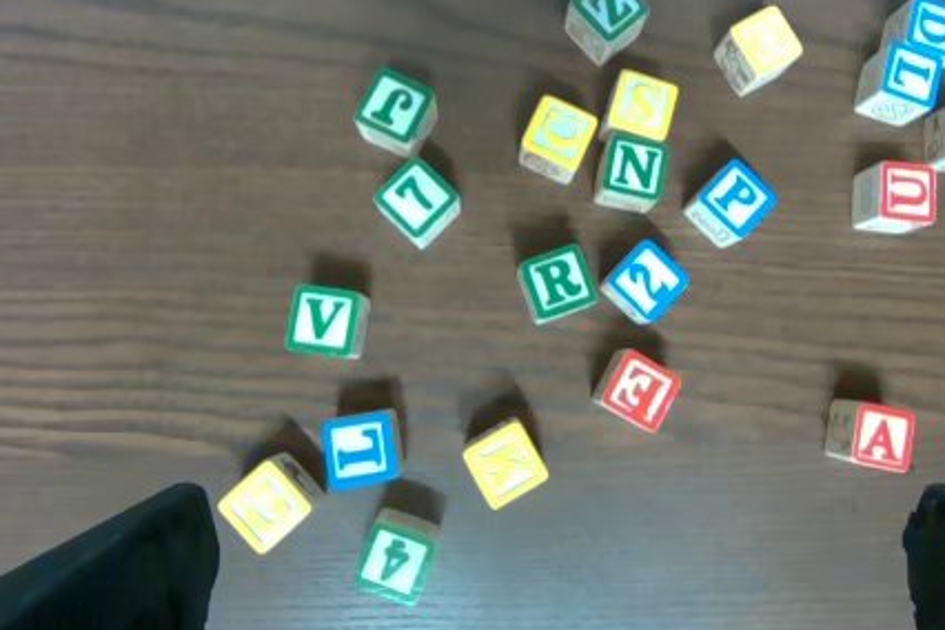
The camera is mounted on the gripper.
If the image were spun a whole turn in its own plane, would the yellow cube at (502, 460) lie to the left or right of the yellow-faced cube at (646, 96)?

Left

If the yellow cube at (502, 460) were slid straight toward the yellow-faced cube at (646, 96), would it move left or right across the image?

Right

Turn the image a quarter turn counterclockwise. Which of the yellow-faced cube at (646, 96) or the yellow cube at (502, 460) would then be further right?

The yellow cube

